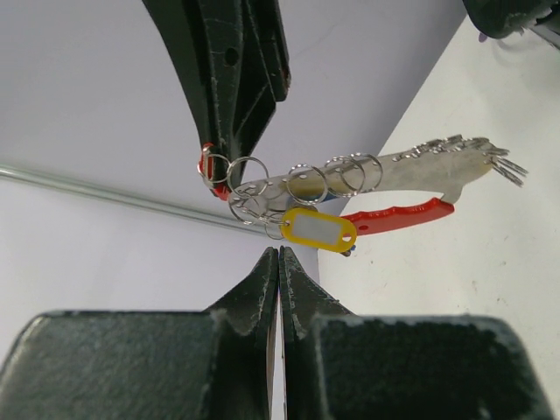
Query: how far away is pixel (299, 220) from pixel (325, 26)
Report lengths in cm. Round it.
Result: I get 56 centimetres.
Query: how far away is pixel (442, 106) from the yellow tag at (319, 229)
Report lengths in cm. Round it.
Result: I get 49 centimetres.
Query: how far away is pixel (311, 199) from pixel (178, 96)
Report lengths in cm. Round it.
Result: I get 63 centimetres.
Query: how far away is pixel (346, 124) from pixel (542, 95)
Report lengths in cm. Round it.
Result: I get 42 centimetres.
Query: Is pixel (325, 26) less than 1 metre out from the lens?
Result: yes
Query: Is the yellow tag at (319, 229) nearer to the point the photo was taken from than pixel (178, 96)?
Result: yes
